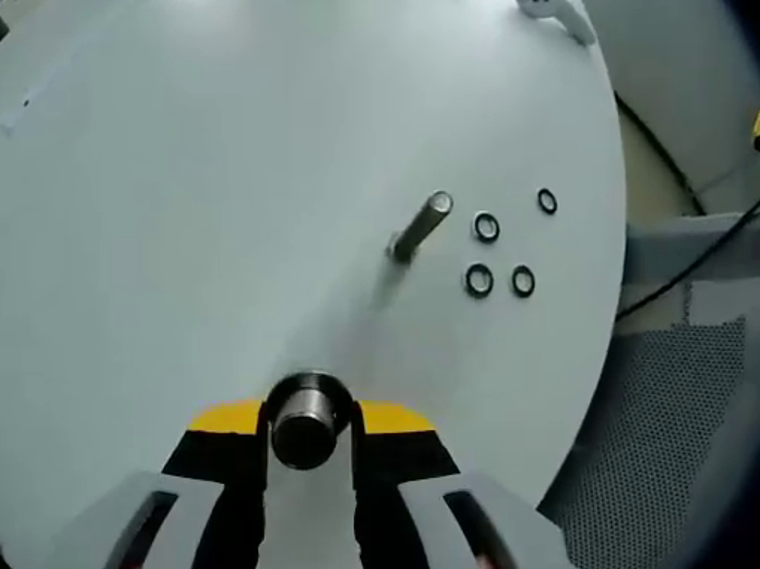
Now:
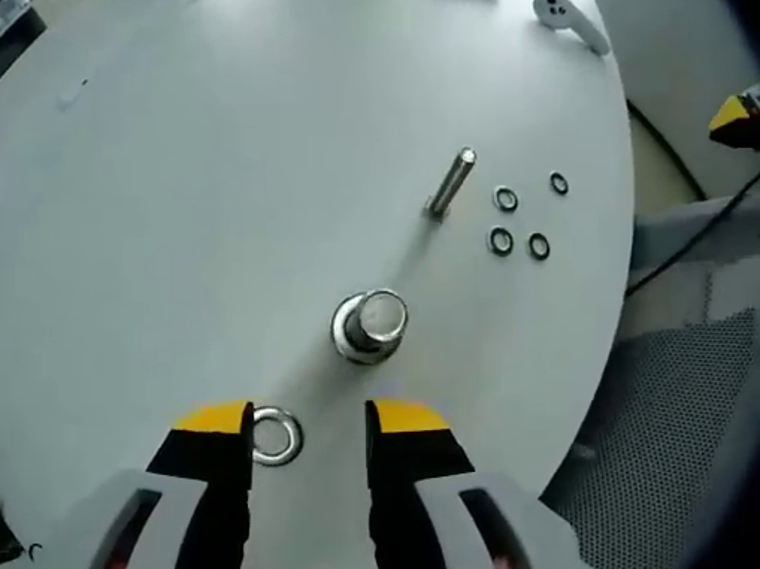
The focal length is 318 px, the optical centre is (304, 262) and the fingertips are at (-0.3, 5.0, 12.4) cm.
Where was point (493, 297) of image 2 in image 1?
[471, 337]
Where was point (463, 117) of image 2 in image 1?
[436, 127]
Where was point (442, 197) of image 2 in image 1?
[410, 242]
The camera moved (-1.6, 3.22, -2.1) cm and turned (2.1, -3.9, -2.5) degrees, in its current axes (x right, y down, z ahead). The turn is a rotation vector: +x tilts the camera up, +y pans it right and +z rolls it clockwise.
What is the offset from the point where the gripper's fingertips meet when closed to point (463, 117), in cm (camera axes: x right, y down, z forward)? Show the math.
In image 1: (436, 127)
Lens distortion: too large to triangulate
Estimated depth: about 20.3 cm
Right of the camera: about 12.2 cm
Down from the camera: about -11.2 cm
From the fingertips = (right, down, depth) - fingertips = (12.2, -11.2, 20.3) - (-0.3, 5.0, 12.4) = (12.5, -16.2, 7.9) cm
Would the fingertips close on that exact spot? no
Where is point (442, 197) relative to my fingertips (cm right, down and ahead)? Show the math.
In image 1: (410, 242)
Lens distortion: small
Corrected for the turn = (410, 242) rotated by (-2.1, 3.9, 2.5) degrees = (435, 259)
Parallax in y = 259 - 197 = 62 px
Pixels from centre = 259 - 262 = -3 px
Depth = (focal length * move down - pixels from centre * move ahead) / parallax = (318 * 3.22 - (-3) * (-2.1)) / 62 = (1023.96 - 6.3) / 62 = 1017.66 / 62 = 16.4 cm
Right of the camera: about 7.7 cm
Down from the camera: about -3.6 cm
From the fingertips = (right, down, depth) - fingertips = (7.7, -3.6, 16.4) - (-0.3, 5.0, 12.4) = (8.0, -8.6, 4.0) cm
Would the fingertips close on that exact spot? no
